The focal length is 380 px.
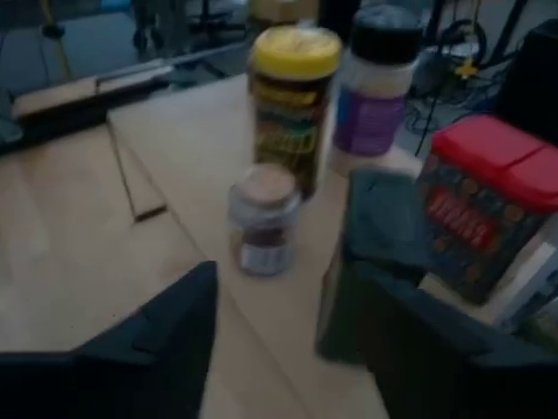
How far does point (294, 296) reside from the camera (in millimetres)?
217

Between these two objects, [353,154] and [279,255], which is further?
[353,154]

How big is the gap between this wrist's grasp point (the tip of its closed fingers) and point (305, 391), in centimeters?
9.8

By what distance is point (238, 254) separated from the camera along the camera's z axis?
0.220 meters

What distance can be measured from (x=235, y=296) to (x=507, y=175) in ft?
0.485

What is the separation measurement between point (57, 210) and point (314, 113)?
15.19 inches

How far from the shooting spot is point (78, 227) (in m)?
0.438

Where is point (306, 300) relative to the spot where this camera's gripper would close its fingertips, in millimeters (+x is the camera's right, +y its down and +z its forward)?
(13, 33, 106)

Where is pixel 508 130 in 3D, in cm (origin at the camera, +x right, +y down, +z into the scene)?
(11.6, -4.0, 20.0)

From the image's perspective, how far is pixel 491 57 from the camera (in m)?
2.398

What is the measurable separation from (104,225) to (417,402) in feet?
1.450

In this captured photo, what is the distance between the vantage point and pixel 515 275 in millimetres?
238

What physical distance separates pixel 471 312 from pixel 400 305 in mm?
166

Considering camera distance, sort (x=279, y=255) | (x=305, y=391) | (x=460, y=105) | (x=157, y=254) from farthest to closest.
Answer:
(x=460, y=105) > (x=157, y=254) > (x=279, y=255) > (x=305, y=391)

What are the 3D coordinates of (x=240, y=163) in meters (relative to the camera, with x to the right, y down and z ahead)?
(-0.032, -0.037, 0.304)

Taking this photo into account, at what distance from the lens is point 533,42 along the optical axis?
1.621 meters

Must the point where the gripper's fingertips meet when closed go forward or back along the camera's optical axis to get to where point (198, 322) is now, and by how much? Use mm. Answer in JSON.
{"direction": "back", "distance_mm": 32}

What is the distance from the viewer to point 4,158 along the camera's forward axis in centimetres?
52.7

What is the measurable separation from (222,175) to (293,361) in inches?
6.06

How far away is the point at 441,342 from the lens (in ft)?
0.214

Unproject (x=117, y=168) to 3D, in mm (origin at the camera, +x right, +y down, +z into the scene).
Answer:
(-233, -59, 525)

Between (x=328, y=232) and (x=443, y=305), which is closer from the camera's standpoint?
(x=443, y=305)

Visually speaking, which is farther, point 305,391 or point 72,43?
point 72,43

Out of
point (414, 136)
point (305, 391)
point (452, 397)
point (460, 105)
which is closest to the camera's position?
point (452, 397)

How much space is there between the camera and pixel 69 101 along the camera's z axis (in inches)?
24.57

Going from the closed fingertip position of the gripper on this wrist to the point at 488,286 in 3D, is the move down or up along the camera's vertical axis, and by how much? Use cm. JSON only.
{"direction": "down", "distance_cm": 2.2}

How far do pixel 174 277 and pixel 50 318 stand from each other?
12.6cm
